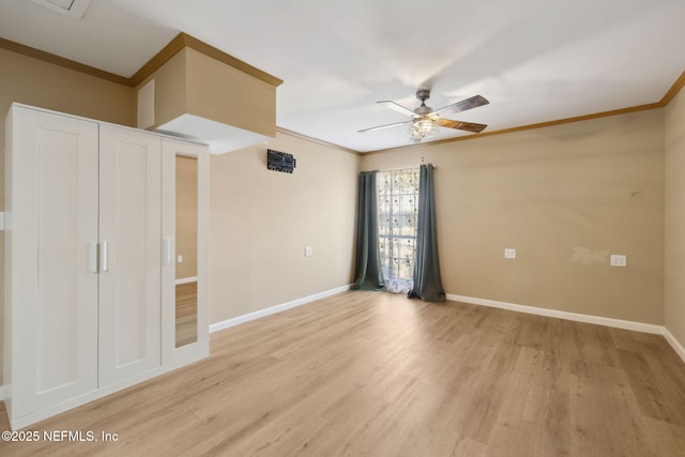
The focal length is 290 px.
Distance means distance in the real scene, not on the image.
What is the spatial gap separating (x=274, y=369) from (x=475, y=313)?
2915mm

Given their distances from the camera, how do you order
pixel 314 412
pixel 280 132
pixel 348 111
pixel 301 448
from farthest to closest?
pixel 280 132 > pixel 348 111 > pixel 314 412 > pixel 301 448

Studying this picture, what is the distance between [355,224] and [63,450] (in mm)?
4605

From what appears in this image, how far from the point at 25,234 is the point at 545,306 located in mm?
5331

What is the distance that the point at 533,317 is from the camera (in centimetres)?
395

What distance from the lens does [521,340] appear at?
318 cm

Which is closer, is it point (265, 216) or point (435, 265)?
point (265, 216)

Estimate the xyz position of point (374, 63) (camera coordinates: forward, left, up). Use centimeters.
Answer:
(246, -26, 138)

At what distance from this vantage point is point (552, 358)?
2.79 metres

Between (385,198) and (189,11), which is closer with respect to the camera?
(189,11)

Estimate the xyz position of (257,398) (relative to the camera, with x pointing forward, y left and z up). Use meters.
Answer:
(2.14, 0.62, -1.24)

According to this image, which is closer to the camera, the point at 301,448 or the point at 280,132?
the point at 301,448

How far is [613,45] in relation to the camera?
7.11ft

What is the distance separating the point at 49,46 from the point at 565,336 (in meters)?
5.47

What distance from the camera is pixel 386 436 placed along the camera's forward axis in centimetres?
177

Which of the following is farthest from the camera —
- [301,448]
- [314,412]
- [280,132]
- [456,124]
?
[280,132]

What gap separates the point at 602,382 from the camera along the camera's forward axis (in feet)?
7.75

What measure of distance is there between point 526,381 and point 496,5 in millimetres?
2717

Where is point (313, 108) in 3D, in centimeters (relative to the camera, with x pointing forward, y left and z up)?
(342, 34, 140)

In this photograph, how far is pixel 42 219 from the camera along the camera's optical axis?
1.94 metres

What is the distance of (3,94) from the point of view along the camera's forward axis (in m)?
2.14

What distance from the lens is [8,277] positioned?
76.4 inches

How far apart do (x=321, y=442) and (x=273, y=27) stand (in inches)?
106
